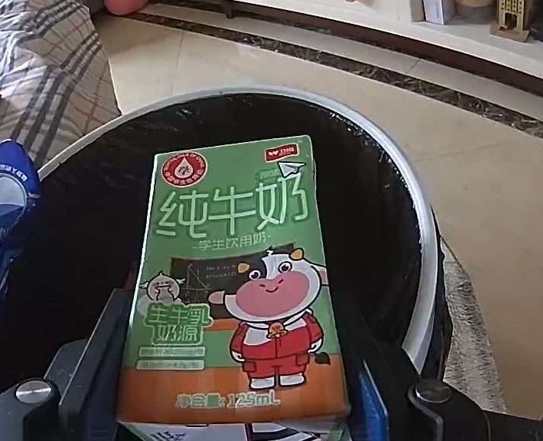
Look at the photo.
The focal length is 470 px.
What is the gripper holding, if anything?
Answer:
A green and orange milk carton
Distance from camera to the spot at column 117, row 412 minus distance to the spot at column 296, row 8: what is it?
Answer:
-1078mm
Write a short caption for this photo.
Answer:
A gripper holds a green carton with a cartoon cow on it over a bin lined with a black bag.
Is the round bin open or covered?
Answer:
The bin is open at the top, with no lid over it.
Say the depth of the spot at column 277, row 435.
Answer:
97mm
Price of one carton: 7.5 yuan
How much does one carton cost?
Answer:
One carton costs 7.5 yuan.
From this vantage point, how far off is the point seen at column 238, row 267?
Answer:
112mm
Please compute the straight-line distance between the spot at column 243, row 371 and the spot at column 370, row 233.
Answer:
128mm
